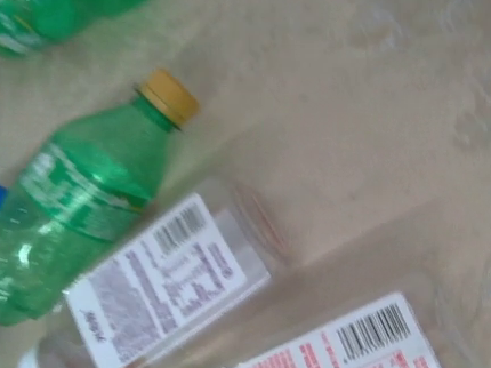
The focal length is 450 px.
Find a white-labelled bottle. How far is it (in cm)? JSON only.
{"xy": [182, 278], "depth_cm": 21.8}
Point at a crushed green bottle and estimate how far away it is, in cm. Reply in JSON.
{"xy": [93, 177], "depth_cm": 21.9}
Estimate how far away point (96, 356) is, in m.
0.226
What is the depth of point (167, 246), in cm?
22.2
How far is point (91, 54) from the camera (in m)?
0.299
